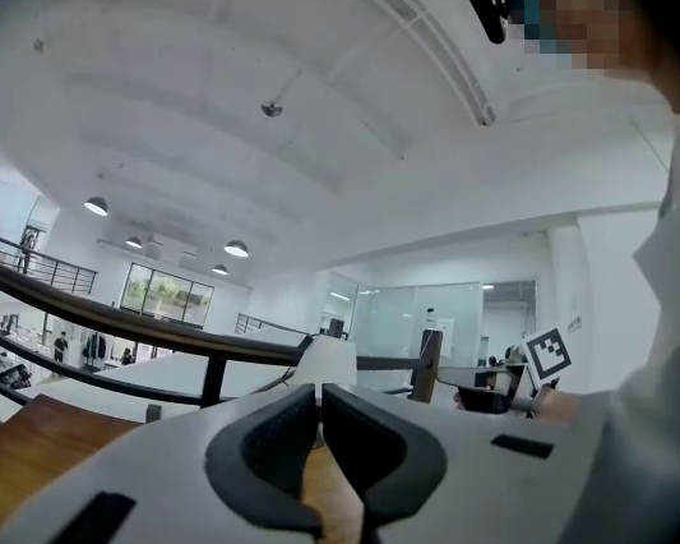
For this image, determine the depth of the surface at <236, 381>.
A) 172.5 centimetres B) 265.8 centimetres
A
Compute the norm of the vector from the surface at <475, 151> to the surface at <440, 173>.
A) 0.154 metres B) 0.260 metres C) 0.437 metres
C
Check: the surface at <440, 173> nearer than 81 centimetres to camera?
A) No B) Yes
A
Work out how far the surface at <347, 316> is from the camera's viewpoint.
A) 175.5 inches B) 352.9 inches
A
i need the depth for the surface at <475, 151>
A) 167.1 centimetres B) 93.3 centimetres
A
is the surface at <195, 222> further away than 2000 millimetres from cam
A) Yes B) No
A
